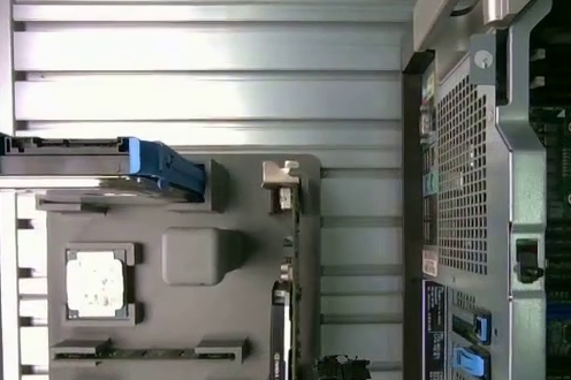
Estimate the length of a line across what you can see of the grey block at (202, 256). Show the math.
Real span: about 2.8 cm
Edge pixels: (202, 228), (202, 285)
Apparent span = 285 - 228 = 57 px
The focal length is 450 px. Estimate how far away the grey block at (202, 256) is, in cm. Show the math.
Distance from the camera = focal length * real span / apparent span = 450 * 2.8 / 57 = 22.1 cm
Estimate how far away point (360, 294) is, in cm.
37.6
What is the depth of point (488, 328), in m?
0.23
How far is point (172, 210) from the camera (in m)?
0.34
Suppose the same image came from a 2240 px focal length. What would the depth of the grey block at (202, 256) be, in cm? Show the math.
Distance from the camera = focal length * real span / apparent span = 2240 * 2.8 / 57 = 110.0 cm
